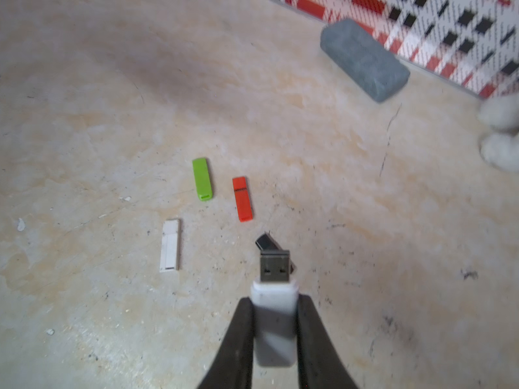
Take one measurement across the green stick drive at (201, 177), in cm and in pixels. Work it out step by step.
Actual size ≈ 5.9 cm
Endpoints: (198, 158), (206, 200)
Size in the image = √((206 - 198)² + (200 - 158)²) = 43 px
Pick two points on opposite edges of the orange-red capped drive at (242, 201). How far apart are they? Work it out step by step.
Actual size ≈ 5.8 cm
Endpoints: (238, 177), (246, 221)
Size in the image = √((246 - 238)² + (221 - 177)²) = 45 px
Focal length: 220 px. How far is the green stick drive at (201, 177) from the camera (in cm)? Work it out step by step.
Depth = focal length × actual size / size in the image = 220 × 5.9 / 43 = 30.2 cm
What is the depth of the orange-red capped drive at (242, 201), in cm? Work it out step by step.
Depth = focal length × actual size / size in the image = 220 × 5.8 / 45 = 28.4 cm
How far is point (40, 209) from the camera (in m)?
0.266
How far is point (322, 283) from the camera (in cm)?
25.5
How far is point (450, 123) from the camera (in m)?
0.364
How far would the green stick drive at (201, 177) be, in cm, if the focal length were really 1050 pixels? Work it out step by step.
Depth = focal length × actual size / size in the image = 1050 × 5.9 / 43 = 144.1 cm
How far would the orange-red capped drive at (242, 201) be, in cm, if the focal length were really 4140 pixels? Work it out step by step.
Depth = focal length × actual size / size in the image = 4140 × 5.8 / 45 = 533.6 cm
